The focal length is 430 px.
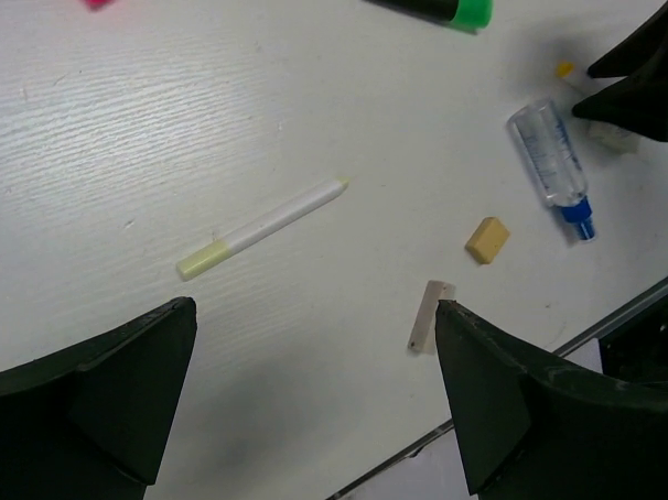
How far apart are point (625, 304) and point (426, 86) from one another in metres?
0.309

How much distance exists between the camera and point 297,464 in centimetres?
29.3

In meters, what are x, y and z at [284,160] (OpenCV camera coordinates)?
(-0.032, -0.058, 0.283)

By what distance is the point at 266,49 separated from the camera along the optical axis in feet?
0.905

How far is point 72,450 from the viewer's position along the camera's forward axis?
78 millimetres

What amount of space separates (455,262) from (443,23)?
0.603ft

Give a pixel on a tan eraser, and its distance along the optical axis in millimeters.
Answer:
(488, 240), 344 millimeters

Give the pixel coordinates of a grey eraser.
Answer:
[428,317]

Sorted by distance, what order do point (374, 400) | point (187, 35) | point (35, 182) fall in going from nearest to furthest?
point (35, 182) → point (187, 35) → point (374, 400)

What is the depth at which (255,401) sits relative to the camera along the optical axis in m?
0.280

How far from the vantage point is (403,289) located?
325 mm

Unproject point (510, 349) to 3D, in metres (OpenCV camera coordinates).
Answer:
(0.039, 0.022, 0.096)

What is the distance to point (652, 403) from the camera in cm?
5.8

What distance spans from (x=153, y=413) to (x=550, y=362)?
0.099 m

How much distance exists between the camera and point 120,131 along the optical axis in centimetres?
24.2

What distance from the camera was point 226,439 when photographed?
0.273 m

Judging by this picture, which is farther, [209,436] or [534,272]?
[534,272]

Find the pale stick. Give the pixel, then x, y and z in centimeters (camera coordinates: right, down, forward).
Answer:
[266, 227], at (-4.3, -1.4, 27.6)

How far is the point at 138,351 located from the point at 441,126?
0.291 meters

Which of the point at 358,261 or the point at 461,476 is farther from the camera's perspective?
the point at 461,476
